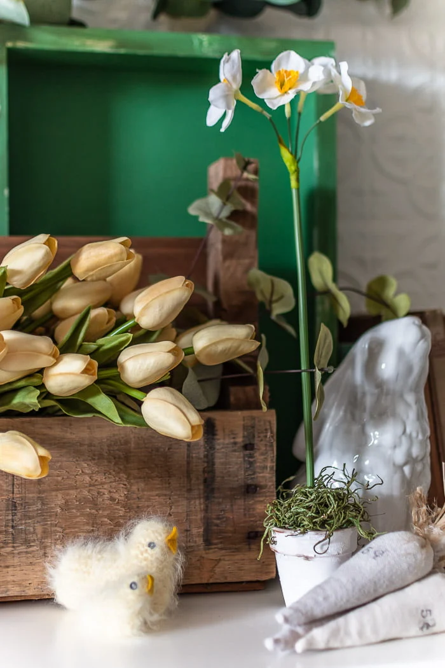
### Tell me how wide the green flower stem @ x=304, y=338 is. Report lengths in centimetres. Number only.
0.6

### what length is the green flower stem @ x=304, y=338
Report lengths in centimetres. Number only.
21.7

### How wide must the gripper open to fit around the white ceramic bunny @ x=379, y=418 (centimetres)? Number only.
9.9

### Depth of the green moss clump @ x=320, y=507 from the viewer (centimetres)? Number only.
68.9

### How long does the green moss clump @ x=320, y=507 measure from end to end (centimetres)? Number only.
7.8

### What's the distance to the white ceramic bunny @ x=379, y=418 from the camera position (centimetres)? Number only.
77.7

